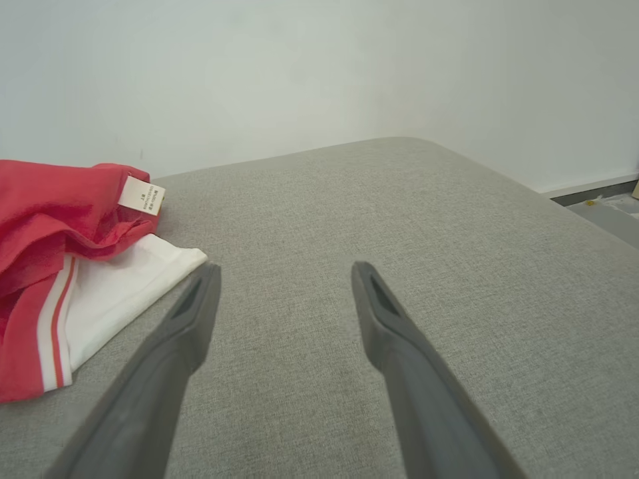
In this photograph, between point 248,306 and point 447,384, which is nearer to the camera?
point 447,384

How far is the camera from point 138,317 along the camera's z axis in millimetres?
224

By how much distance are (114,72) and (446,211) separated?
597 millimetres

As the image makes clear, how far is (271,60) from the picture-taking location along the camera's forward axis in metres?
0.626

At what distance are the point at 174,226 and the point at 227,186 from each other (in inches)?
4.11

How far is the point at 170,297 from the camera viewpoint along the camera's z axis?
0.782 ft

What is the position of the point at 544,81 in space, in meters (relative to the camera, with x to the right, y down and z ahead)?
(0.510, -0.359, 0.788)

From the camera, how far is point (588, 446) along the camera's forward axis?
0.158 m

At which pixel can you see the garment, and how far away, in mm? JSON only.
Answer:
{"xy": [5, 266], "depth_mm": 192}

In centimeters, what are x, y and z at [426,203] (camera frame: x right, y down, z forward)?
(11.0, -3.6, 34.6)

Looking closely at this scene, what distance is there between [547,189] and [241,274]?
0.980m

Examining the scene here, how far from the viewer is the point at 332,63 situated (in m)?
0.657

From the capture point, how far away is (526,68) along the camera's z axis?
76.2 cm

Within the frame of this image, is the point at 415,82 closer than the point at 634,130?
Yes

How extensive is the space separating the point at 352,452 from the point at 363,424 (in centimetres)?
1.6

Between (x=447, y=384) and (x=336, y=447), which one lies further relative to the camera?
(x=336, y=447)

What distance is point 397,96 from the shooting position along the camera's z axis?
0.718m

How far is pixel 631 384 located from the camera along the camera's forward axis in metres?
0.184
